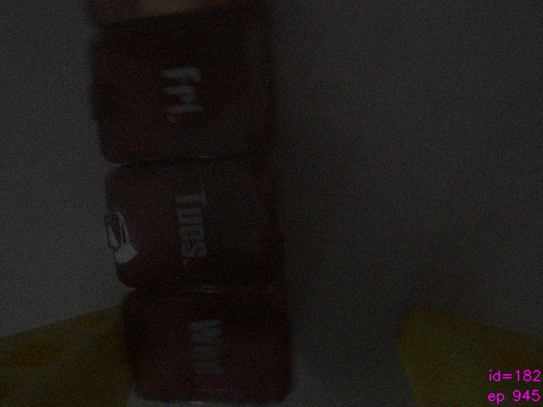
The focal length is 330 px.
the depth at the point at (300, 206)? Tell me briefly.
Close to 0.090 metres.
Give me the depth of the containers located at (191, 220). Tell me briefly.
About 0.072 metres from the camera.
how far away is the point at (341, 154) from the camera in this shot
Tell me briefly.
Approximately 0.088 metres.
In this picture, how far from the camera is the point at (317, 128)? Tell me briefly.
Depth: 0.087 metres.
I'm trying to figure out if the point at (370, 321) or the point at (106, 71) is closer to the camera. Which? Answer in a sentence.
The point at (106, 71) is closer.
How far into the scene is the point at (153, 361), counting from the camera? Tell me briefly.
About 0.079 metres from the camera.
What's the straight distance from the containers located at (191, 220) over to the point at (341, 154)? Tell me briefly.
Around 0.042 metres, point to point.
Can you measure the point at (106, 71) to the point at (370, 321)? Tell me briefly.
~0.089 metres
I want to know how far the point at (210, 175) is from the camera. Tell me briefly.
Depth: 0.070 metres.
